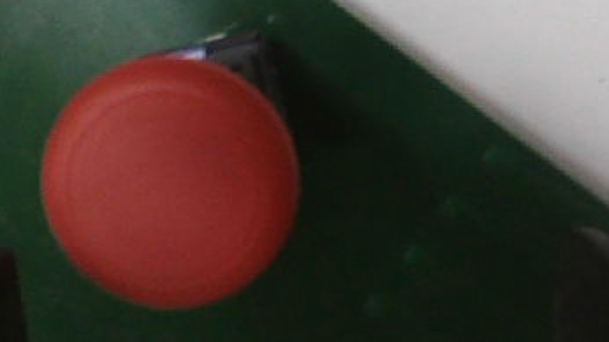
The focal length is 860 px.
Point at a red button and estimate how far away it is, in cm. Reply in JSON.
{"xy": [169, 163], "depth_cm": 11.8}
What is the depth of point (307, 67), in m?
0.195
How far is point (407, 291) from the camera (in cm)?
19.9
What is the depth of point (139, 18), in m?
0.197
